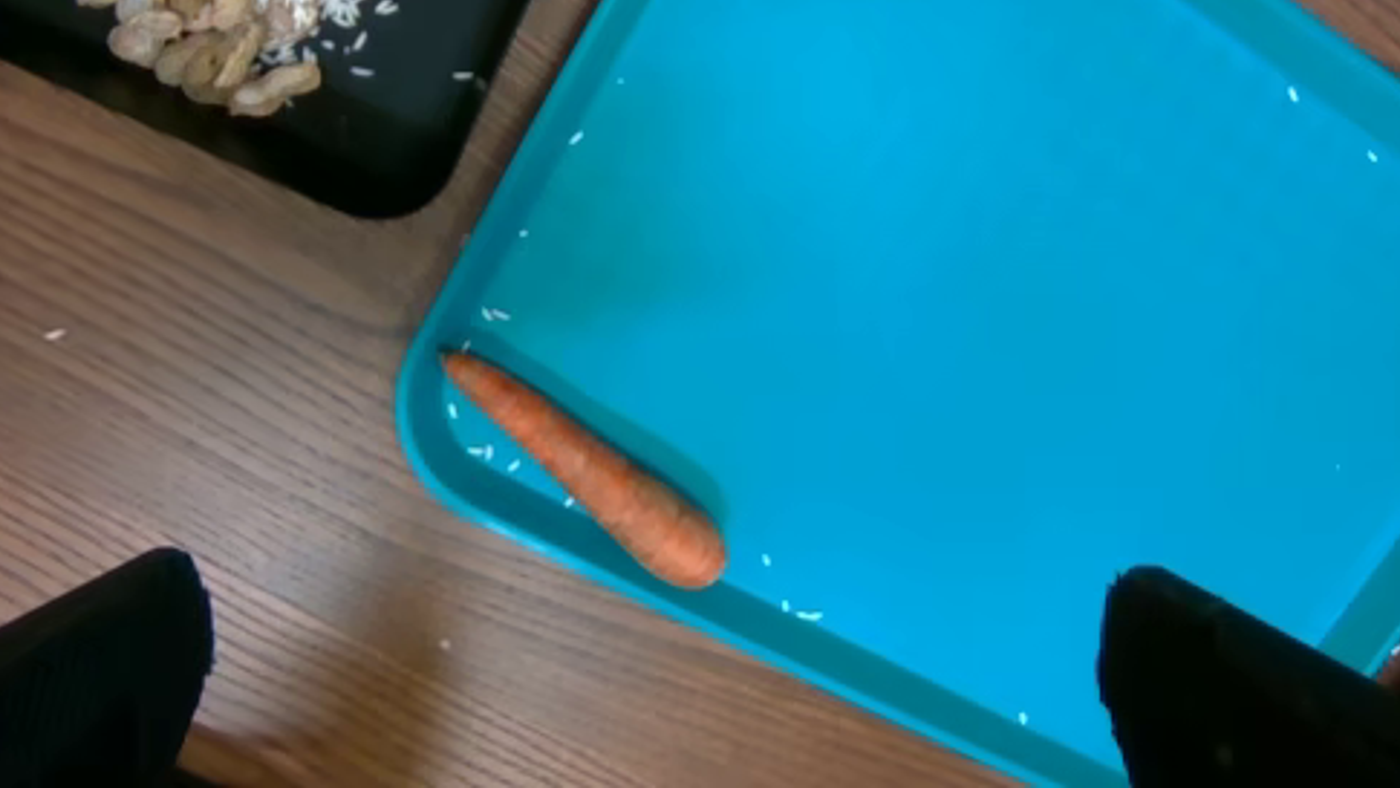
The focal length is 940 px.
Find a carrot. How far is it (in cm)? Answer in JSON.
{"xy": [659, 526], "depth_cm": 33.0}
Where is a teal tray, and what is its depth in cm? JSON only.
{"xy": [997, 255], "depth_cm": 34.7}
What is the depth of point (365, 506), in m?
0.347
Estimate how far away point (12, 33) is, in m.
0.299
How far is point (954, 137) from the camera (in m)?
0.336
